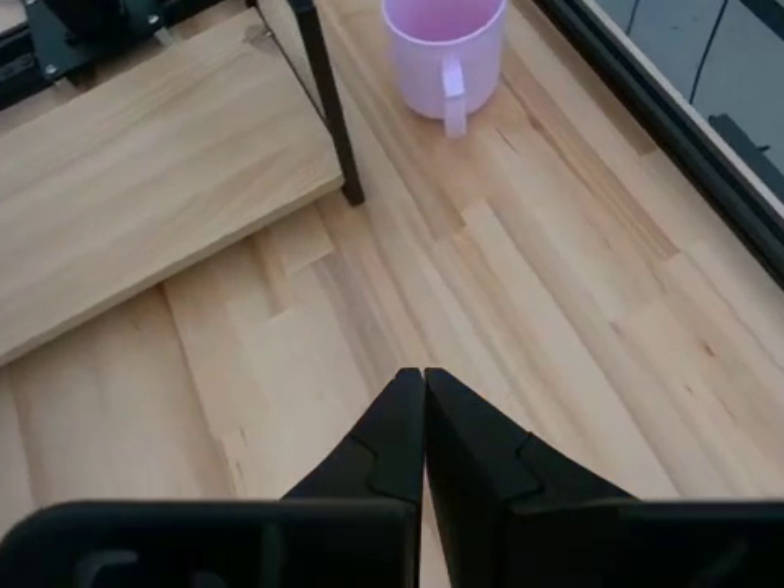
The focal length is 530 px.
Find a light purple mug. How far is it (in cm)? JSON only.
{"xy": [443, 51], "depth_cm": 35.1}
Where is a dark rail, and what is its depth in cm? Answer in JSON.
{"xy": [709, 164], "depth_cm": 37.2}
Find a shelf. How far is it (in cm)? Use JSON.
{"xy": [74, 196], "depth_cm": 41.0}
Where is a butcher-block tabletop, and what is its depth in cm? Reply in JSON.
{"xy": [579, 329], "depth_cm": 36.1}
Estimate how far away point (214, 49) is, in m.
0.443
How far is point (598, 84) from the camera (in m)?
0.427
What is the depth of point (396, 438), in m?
0.073
